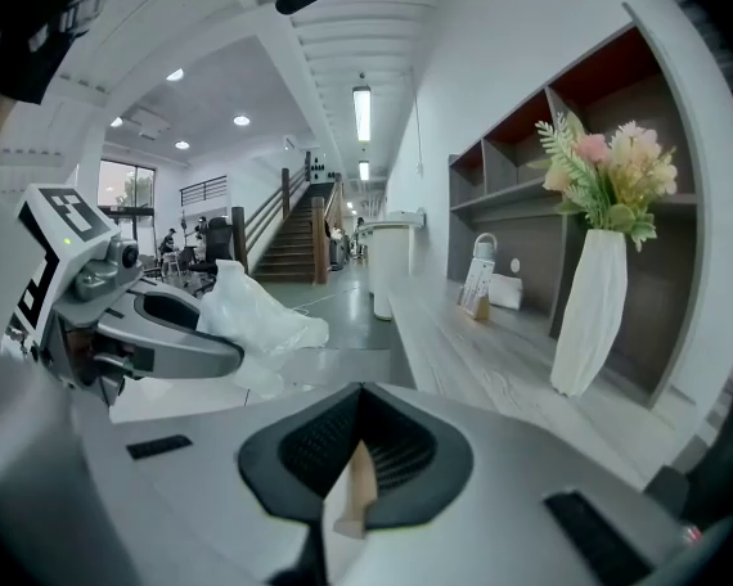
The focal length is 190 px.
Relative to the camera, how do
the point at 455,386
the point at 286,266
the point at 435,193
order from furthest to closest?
the point at 286,266, the point at 435,193, the point at 455,386

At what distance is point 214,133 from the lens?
2666mm

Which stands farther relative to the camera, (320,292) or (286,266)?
(286,266)

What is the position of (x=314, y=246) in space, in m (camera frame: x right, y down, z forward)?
(-0.780, -0.707, 2.794)

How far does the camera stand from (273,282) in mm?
3017

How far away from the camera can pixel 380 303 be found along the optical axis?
5.088ft

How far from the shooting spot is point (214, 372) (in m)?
0.106

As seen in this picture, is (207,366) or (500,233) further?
(500,233)

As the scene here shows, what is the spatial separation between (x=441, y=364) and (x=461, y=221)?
0.794 metres

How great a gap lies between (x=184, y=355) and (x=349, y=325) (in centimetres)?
141.9

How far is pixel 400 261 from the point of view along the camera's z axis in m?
1.432

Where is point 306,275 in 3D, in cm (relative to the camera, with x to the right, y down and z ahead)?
(-96.9, -28.2, 303.8)

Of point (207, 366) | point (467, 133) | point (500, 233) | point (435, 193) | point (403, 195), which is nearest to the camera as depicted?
point (207, 366)

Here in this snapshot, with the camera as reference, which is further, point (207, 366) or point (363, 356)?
point (363, 356)

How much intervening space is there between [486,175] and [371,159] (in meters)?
3.997

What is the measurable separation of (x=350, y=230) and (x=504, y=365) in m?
4.188

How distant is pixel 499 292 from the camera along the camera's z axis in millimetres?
518

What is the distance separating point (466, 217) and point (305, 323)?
94.4 cm

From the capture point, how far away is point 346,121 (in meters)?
2.428

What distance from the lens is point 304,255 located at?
10.680 feet

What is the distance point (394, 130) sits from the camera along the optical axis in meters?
2.641

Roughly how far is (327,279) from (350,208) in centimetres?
189.0

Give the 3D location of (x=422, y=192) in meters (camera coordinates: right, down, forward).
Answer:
(0.528, -0.943, 1.656)
